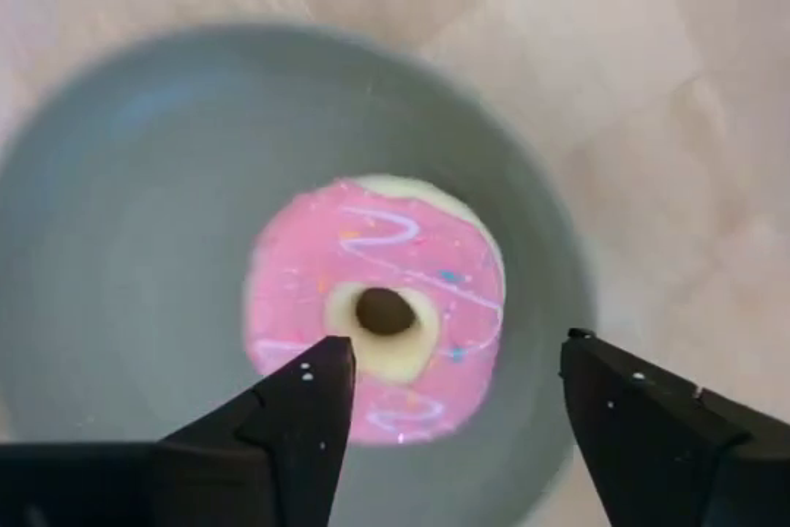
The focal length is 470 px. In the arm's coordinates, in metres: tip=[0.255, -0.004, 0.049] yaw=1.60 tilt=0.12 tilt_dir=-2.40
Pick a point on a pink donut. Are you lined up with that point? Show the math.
Pink donut: pixel (378, 306)
Spot straight below the gripper: (455, 309)
Gap right in the image ≈ -0.023 m
Gap up in the image ≈ -0.003 m
Image right, in the arm's axes = (cos(yaw), sin(yaw)) = (cos(1.60), sin(1.60)) = (-0.029, 1.000)
Image up, in the arm's axes = (-sin(yaw), cos(yaw)) = (-1.000, -0.029)
Move = gap right · image right + gap up · image up = -0.023 · (-0.029, 1.000) + (-0.003) · (-1.000, -0.029) = (0.004, -0.023) m
New position = tip + move = (0.255, -0.004) + (0.004, -0.023) = (0.259, -0.027) m
Length of the move = √(0.004² + (-0.023)²) = 0.023 m
Lined up (within 0.02 m)? 0.023 ≥ 0.02, so no
